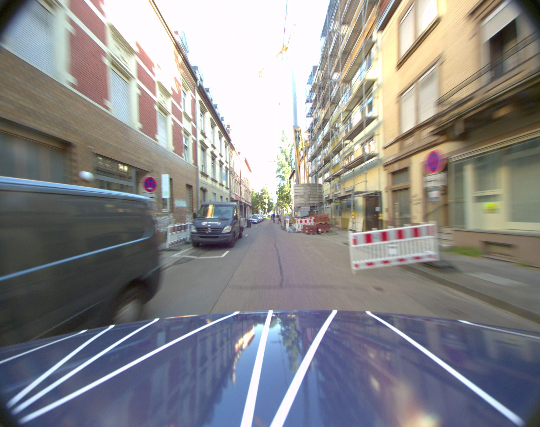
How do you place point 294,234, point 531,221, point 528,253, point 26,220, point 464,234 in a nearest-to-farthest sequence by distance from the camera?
point 26,220 → point 528,253 → point 531,221 → point 464,234 → point 294,234

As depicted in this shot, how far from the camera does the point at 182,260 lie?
23.2 ft

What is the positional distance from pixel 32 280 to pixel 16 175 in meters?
5.48

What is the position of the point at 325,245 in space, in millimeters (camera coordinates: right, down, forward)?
(2779, 1544, 9688)

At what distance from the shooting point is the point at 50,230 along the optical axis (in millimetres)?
1638

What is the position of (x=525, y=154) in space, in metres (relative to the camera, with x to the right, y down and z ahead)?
(6.82, -1.64, 5.08)

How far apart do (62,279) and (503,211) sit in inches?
373

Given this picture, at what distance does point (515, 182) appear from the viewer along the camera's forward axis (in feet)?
17.7

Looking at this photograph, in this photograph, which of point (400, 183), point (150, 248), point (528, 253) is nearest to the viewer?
point (150, 248)

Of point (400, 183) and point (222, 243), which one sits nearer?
point (222, 243)

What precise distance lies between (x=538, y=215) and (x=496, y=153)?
1860 millimetres

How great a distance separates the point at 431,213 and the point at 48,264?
1012 centimetres

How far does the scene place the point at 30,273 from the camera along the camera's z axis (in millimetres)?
1479

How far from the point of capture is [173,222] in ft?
36.7

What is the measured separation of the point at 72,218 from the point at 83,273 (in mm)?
552

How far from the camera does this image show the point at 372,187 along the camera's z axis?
11.4m

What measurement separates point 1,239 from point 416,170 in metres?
10.6

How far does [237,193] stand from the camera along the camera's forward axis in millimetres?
32586

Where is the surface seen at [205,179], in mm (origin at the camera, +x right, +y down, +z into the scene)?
(-5884, -3282, 17120)

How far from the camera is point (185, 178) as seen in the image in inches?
511

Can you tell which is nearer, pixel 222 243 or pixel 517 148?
pixel 517 148

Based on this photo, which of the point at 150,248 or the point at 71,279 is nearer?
the point at 71,279

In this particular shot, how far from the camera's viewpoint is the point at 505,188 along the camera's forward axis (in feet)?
18.0
